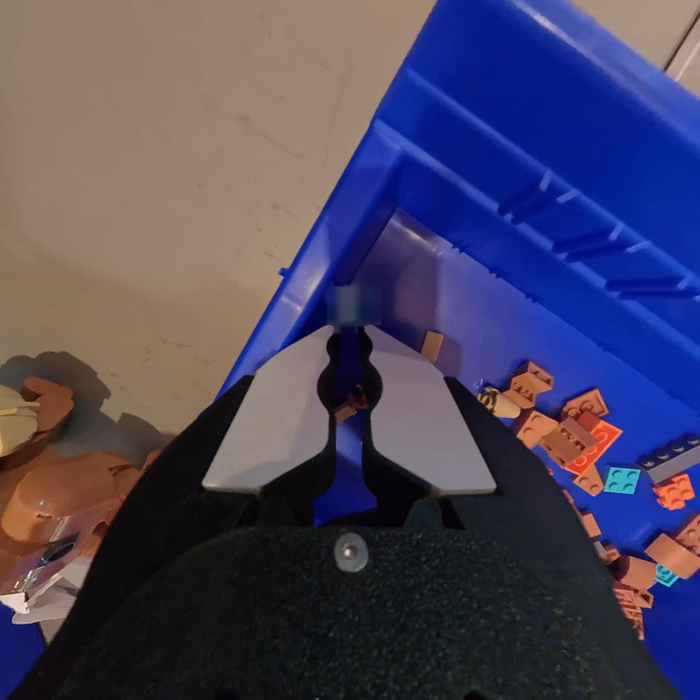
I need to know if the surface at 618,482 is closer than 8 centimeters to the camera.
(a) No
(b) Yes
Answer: a
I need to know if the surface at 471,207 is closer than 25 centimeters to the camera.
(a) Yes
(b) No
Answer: a
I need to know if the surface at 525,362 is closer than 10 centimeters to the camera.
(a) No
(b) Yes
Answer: a
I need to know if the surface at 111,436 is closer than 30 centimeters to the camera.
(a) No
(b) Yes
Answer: b
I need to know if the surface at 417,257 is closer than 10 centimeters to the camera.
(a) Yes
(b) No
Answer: b
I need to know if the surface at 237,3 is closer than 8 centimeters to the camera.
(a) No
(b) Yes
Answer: a
